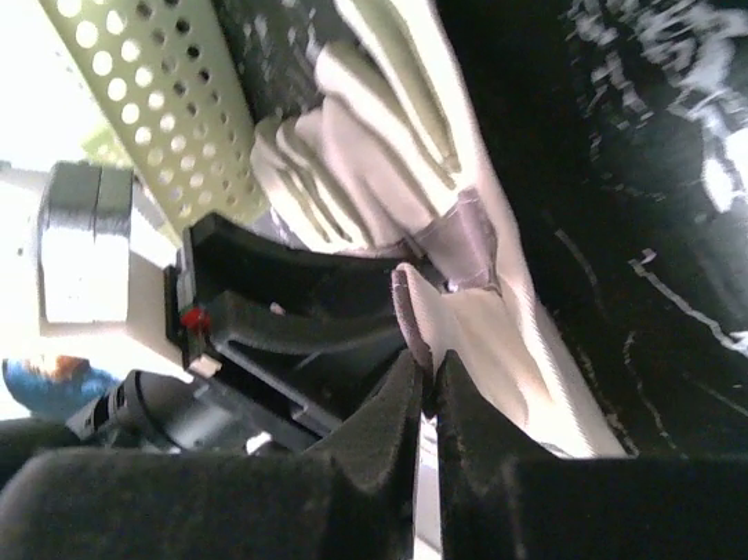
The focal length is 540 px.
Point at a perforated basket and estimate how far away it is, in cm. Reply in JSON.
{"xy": [133, 18], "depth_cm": 26.8}
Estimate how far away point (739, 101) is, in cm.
13.0
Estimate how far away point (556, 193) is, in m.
0.196
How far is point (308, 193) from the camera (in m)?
0.337
